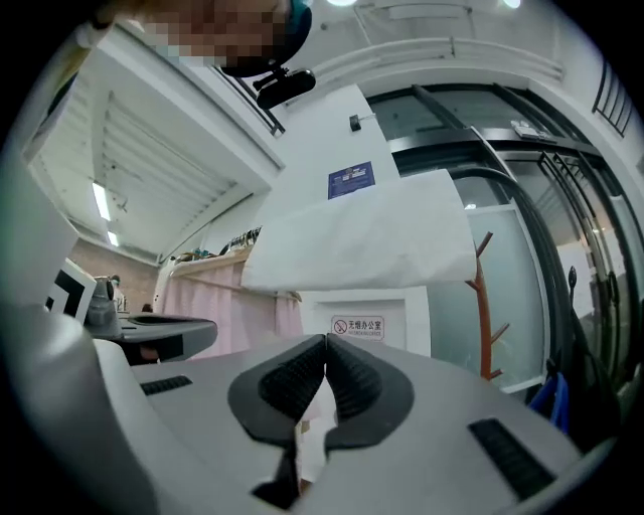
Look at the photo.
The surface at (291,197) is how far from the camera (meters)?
1.158
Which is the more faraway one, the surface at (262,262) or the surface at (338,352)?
surface at (262,262)
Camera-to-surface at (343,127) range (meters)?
1.215
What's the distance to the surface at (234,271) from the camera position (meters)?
0.382
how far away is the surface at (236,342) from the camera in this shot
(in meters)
0.330
